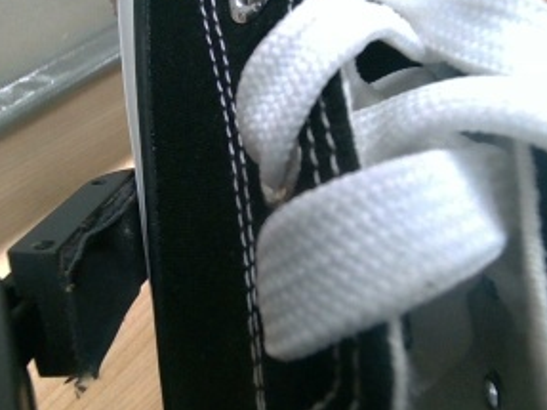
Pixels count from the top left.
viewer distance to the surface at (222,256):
8 centimetres
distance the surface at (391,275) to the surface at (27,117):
26 centimetres
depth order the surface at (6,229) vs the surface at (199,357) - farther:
the surface at (6,229)
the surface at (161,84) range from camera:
8 centimetres
